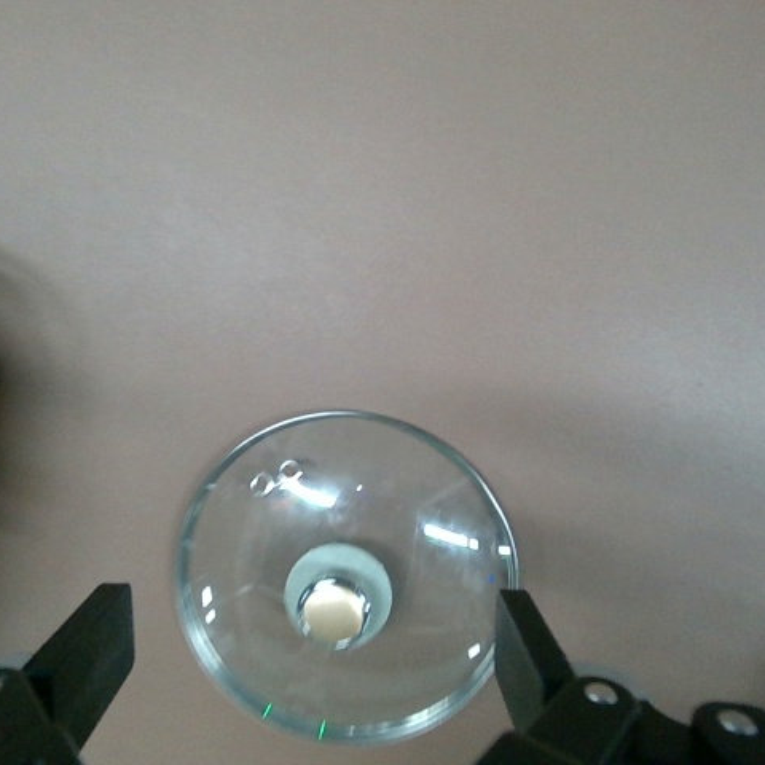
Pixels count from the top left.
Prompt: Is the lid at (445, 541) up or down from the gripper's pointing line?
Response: down

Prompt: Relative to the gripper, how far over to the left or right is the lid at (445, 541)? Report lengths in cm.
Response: right: 7.3 centimeters

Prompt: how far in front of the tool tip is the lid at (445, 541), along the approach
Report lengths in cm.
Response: 25.9 centimeters

